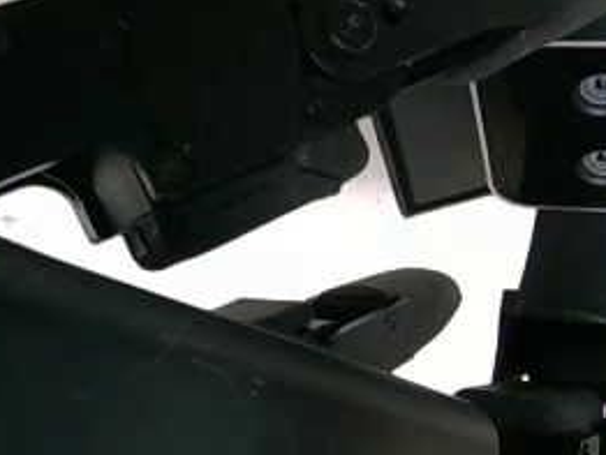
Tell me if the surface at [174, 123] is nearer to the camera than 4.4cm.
no

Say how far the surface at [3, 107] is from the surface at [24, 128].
Estimated: 2mm.

